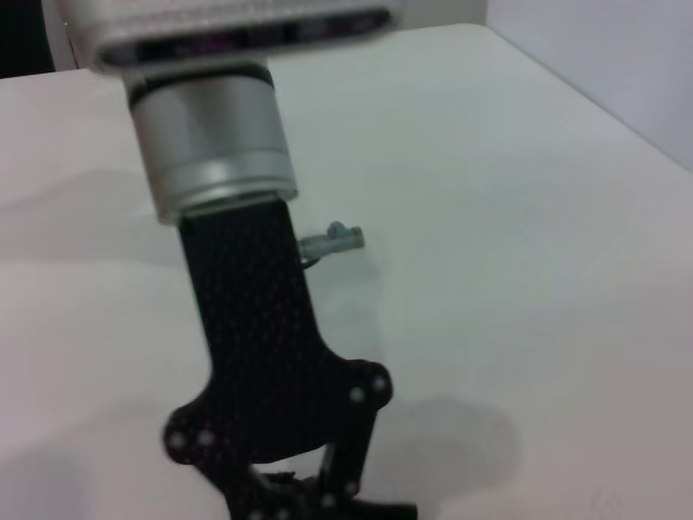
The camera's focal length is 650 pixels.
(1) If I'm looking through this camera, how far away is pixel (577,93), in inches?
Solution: Somewhere near 26.5 in.
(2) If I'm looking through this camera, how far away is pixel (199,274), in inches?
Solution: Somewhere near 9.5 in.
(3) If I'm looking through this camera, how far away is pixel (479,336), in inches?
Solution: Somewhere near 16.2 in.
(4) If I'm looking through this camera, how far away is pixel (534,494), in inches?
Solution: Somewhere near 13.0 in.
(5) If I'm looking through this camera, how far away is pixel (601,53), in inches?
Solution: Somewhere near 25.1 in.
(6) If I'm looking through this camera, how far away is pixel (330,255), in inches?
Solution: Somewhere near 18.5 in.
